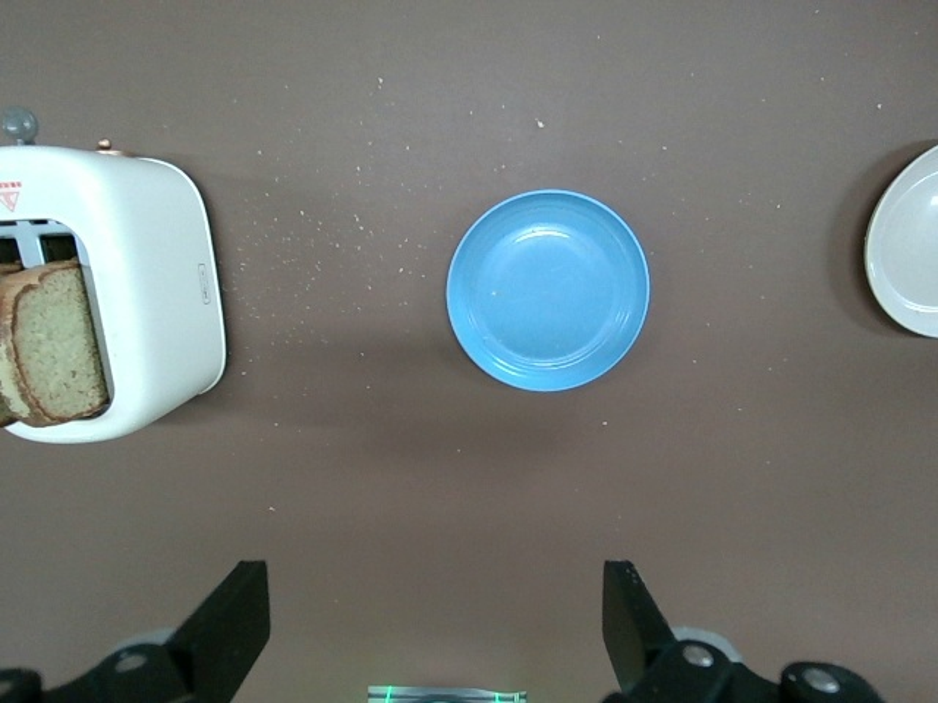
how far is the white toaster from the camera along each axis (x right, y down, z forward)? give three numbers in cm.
(-25.9, -10.8, 42.2)
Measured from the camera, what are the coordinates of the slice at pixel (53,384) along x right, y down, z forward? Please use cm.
(-28.5, 1.8, 38.1)
